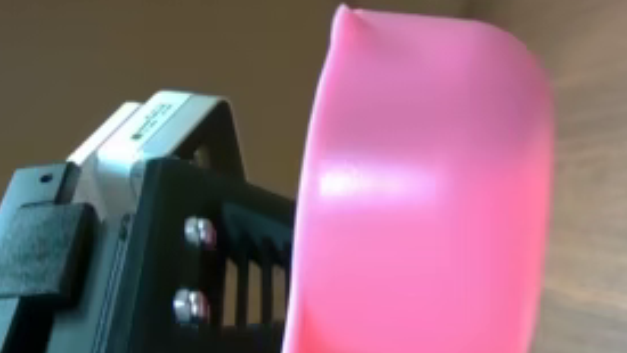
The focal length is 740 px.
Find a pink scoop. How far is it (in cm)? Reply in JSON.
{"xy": [429, 149], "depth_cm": 10.7}
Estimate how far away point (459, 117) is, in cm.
10.8
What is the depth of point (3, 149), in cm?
82.3
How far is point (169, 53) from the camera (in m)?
0.859
